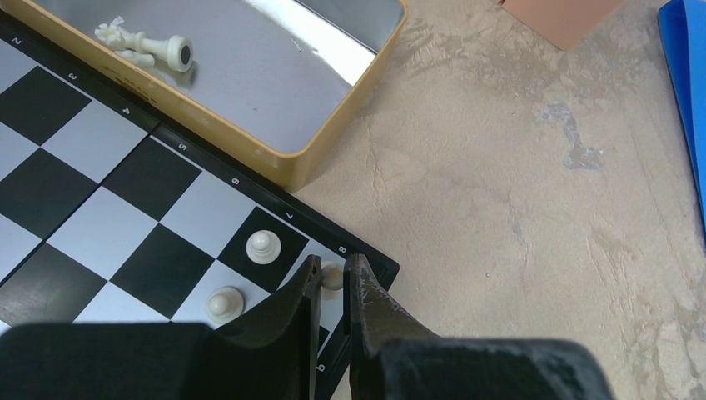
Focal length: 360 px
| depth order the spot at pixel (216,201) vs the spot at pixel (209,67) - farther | the spot at pixel (209,67) |
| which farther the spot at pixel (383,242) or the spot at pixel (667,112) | the spot at pixel (667,112) |
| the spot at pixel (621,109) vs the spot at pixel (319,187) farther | the spot at pixel (621,109) |
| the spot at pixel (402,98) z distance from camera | 23.4 centimeters |
